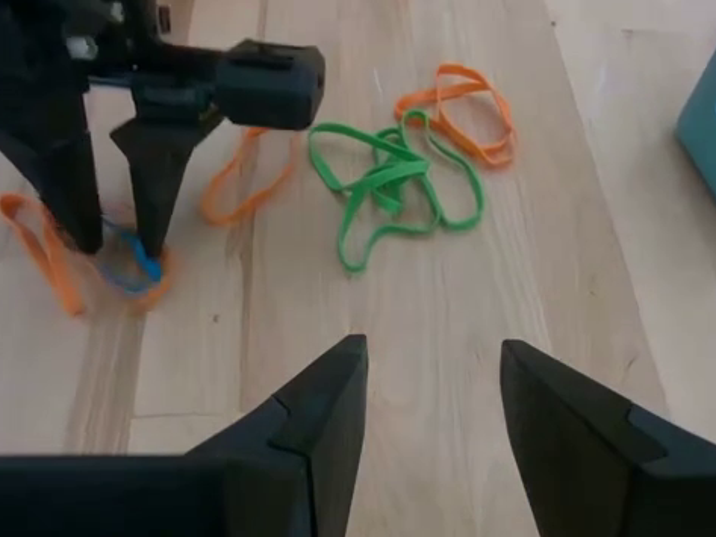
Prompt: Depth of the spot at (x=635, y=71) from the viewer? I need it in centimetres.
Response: Somewhere near 29.6 cm.

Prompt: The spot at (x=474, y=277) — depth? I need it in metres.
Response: It's 0.237 m away.

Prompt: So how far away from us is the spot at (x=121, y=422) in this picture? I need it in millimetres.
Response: The camera is 211 mm from the spot at (x=121, y=422).

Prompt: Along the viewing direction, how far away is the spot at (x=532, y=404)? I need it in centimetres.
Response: I'd estimate 8.5 cm.

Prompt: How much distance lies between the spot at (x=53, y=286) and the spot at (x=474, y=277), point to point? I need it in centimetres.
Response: Roughly 20.0 cm.

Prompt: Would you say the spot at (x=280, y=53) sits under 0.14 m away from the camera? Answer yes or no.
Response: No

